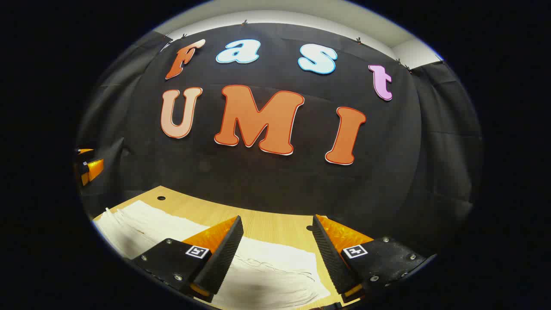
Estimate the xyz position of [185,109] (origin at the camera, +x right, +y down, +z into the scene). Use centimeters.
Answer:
(-41.9, -25.7, 49.5)

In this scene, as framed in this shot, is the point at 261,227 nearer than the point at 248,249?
No

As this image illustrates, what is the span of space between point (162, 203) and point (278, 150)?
0.688m

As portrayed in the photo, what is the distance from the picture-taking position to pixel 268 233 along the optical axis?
514 millimetres

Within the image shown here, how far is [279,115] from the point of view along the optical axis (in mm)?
541

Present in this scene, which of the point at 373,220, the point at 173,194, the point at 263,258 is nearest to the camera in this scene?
the point at 263,258

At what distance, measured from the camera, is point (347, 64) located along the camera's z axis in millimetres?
475

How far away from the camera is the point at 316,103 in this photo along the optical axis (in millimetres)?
536

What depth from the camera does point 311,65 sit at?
0.475m

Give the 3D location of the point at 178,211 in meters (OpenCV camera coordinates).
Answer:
(-0.481, 0.293, 0.503)

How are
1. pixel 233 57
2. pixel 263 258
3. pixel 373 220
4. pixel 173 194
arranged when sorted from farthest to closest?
pixel 373 220, pixel 173 194, pixel 233 57, pixel 263 258

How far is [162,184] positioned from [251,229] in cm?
60.9

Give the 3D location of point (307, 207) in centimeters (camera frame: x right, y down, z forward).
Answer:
(17.0, 30.6, 69.8)

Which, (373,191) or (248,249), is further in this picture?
(373,191)

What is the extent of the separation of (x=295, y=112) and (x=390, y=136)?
59.3 cm

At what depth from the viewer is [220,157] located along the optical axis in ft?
1.944

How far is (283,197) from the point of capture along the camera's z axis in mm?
670

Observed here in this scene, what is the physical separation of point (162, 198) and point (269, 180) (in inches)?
24.79

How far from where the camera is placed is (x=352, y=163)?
0.628 meters

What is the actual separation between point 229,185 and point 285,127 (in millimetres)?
408

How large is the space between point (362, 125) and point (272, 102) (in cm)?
44.9

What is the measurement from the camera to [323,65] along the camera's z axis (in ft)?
1.559

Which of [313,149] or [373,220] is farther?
[373,220]
